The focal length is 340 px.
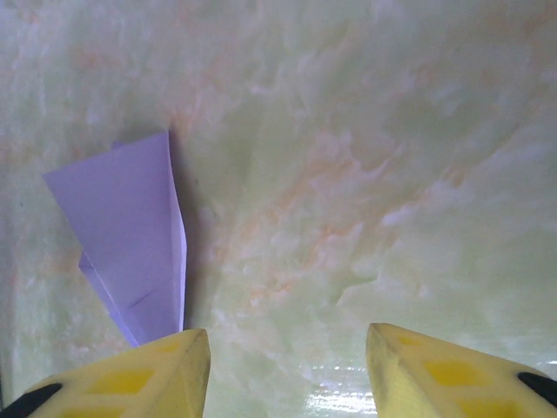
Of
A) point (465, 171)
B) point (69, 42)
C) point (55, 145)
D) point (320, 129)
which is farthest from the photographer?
point (55, 145)

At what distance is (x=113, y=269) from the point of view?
224 mm

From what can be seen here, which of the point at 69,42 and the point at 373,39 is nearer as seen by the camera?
the point at 373,39

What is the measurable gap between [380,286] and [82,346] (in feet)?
1.00

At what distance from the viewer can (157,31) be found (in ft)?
0.82

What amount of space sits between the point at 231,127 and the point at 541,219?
0.17 m

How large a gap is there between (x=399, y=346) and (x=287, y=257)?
0.400ft

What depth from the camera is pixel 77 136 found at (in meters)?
0.32

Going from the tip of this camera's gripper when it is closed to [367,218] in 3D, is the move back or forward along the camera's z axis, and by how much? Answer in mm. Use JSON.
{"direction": "forward", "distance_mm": 77}

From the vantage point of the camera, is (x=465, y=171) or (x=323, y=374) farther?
(x=323, y=374)

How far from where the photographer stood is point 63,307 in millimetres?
343

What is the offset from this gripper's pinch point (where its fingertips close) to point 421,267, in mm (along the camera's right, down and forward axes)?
(63, -10, 64)

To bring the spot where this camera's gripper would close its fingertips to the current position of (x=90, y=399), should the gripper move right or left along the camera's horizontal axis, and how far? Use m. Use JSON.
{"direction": "left", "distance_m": 0.036}

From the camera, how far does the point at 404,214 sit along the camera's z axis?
0.525 feet

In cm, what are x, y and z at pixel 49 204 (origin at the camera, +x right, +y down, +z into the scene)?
(-24.2, -0.6, 35.1)

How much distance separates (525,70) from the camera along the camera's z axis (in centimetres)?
13.3

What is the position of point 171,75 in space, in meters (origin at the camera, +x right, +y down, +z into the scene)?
(-0.079, -0.097, 0.244)

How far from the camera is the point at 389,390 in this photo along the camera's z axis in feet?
0.25

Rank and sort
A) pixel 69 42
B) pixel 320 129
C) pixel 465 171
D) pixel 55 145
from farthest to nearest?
pixel 55 145 > pixel 69 42 > pixel 320 129 > pixel 465 171

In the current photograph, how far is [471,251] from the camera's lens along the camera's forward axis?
14.5cm

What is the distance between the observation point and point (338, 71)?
17.5cm

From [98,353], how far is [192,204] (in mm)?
189

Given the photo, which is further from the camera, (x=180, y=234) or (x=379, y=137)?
(x=180, y=234)

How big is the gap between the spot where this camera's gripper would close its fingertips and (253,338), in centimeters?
12.7

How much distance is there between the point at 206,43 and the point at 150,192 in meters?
0.11

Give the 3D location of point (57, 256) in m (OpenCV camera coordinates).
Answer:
(-0.231, 0.048, 0.347)

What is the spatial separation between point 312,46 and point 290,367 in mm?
182
